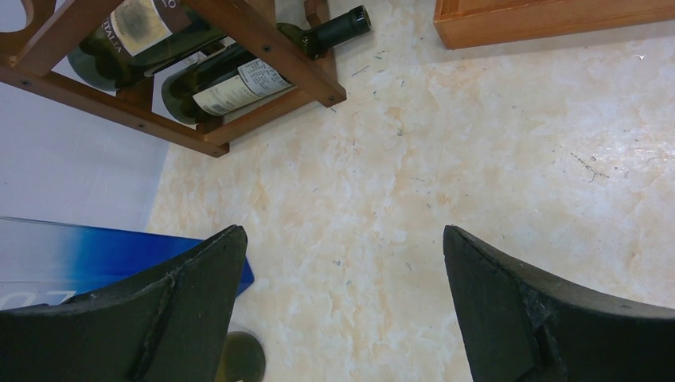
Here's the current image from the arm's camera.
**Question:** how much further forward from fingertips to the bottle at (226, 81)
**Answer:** Around 30 centimetres

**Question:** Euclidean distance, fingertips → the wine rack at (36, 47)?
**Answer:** Around 33 centimetres

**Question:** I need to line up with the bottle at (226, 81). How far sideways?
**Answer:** Left 15 centimetres

